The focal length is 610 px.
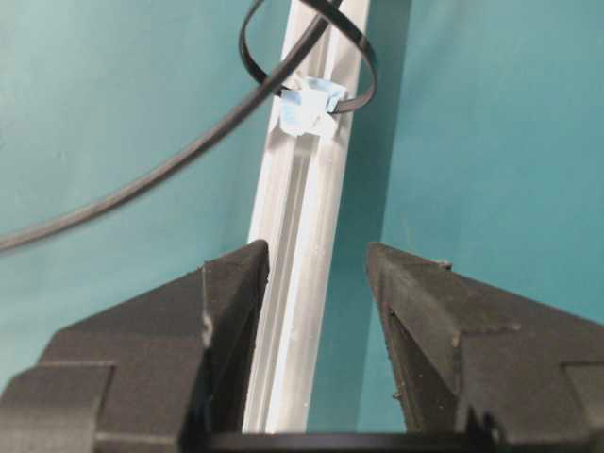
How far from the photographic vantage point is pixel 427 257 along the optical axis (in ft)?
0.793

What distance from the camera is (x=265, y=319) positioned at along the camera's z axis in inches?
8.38

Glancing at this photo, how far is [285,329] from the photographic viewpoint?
208 millimetres

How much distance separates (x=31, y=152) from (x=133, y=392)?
0.645 feet

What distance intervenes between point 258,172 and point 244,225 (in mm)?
22

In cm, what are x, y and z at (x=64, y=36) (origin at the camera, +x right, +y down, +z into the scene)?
(-9.6, -8.2, 25.3)

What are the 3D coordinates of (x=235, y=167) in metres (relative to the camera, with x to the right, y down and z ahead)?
(-0.025, -0.027, 0.244)

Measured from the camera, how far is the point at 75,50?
251 millimetres

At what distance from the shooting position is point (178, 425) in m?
0.064

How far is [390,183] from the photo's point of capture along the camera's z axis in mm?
248

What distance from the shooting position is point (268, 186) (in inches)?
8.81

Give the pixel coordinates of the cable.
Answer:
[151,175]

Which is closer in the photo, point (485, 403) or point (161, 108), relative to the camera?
point (485, 403)

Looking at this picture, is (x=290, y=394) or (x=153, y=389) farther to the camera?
(x=290, y=394)

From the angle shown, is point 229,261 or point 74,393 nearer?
point 74,393

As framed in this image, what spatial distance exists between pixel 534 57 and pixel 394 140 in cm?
7.6

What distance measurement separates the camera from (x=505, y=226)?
0.248m

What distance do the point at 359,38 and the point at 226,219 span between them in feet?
0.290
